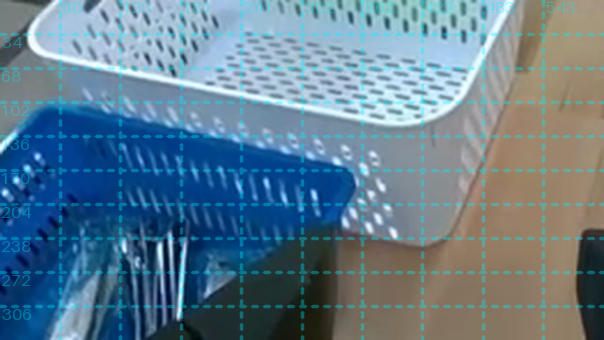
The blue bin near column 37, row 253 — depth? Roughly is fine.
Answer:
34 cm
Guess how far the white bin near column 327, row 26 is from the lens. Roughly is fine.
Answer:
42 cm
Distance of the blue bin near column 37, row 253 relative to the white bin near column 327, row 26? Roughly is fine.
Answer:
19 cm
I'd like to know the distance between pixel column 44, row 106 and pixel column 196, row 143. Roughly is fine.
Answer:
8 cm
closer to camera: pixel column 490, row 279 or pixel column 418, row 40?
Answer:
pixel column 490, row 279
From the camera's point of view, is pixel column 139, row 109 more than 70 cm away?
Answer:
no
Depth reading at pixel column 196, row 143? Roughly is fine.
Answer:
30 cm
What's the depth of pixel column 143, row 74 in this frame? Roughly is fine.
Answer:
29 cm
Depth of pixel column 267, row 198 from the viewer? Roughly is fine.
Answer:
31 cm
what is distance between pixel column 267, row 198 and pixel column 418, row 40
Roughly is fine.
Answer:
14 cm
